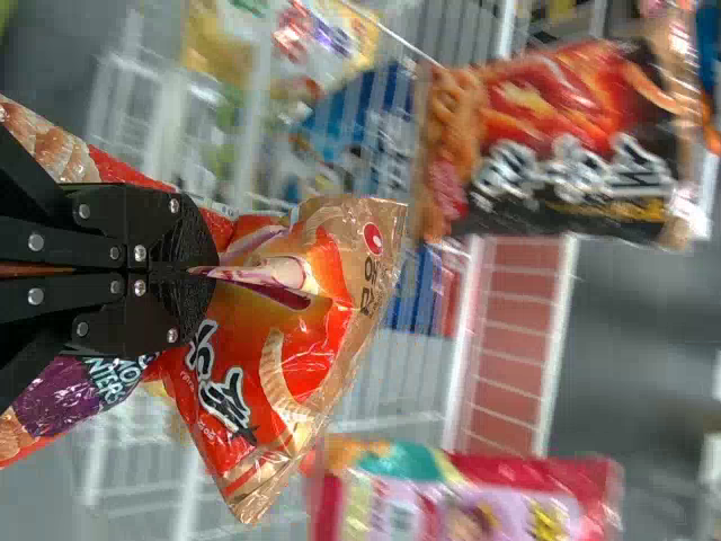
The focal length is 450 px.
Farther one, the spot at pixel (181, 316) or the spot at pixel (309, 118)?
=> the spot at pixel (309, 118)
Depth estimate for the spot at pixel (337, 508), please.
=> roughly 329 millimetres
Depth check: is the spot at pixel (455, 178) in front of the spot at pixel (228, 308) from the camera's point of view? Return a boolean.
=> false
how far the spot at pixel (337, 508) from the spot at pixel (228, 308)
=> roughly 228 millimetres
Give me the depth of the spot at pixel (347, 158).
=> roughly 458 millimetres
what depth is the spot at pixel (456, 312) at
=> roughly 458 millimetres
